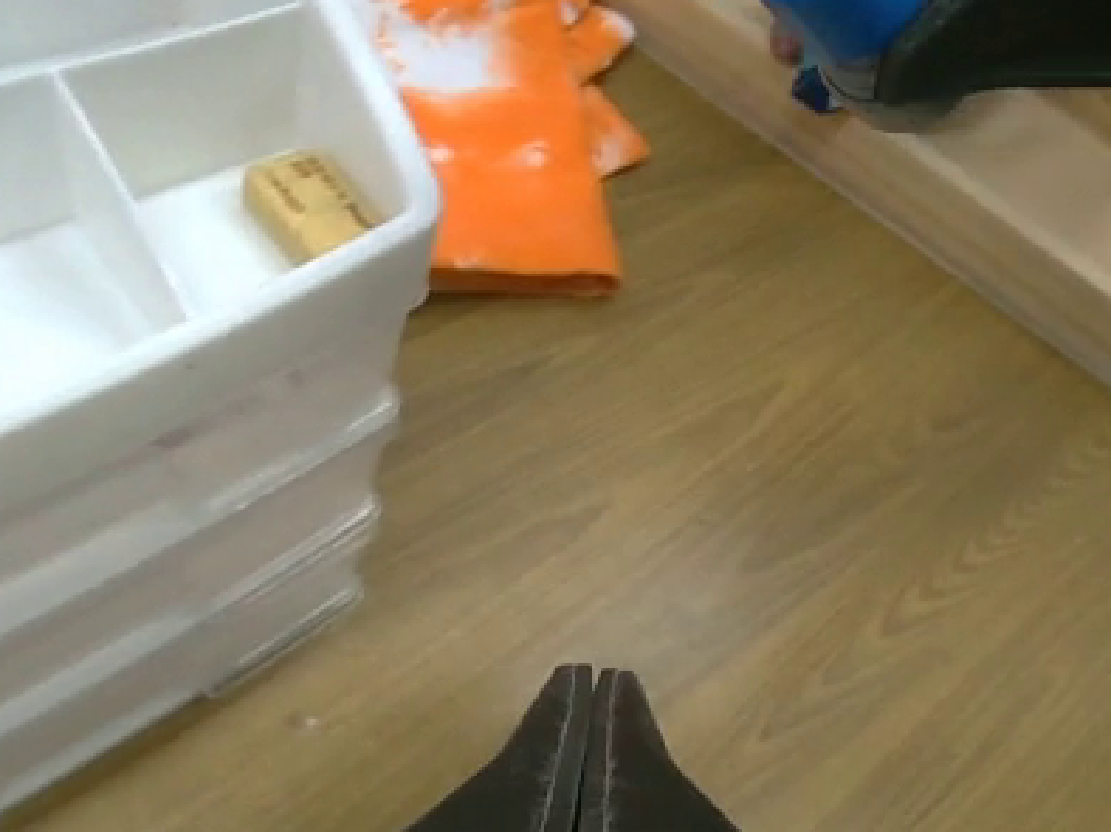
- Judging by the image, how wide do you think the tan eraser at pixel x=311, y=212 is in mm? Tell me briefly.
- 24 millimeters
